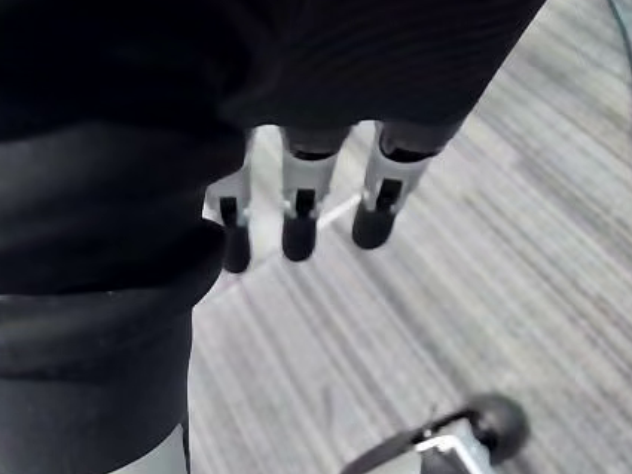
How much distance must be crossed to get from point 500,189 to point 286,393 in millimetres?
349

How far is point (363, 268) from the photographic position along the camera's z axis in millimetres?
566

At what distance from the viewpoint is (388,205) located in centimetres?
18.0

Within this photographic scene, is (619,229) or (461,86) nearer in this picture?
(461,86)

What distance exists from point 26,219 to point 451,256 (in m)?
0.530

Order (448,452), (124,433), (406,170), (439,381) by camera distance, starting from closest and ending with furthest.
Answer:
(124,433) → (406,170) → (448,452) → (439,381)

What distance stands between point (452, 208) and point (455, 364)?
0.616 ft

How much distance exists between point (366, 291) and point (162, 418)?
0.492 meters

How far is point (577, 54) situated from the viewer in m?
0.592

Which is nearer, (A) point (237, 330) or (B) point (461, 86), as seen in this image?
(B) point (461, 86)

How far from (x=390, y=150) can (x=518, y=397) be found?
0.426 metres

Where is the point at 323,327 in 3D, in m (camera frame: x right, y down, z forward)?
(0.009, 0.112, 0.548)

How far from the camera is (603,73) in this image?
1.879 feet

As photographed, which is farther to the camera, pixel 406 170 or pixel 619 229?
pixel 619 229

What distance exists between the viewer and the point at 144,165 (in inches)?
1.92

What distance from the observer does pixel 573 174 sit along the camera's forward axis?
0.538 meters

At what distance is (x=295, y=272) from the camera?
0.593 meters

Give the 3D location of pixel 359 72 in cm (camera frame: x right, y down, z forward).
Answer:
(0.6, -2.3, 6.8)

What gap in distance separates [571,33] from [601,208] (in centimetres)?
23.3

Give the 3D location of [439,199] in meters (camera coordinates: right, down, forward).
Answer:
(0.149, -0.043, 0.574)

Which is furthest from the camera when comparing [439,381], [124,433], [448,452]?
[439,381]

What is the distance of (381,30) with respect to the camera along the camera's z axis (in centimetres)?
6.1

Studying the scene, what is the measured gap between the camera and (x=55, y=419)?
0.057 metres
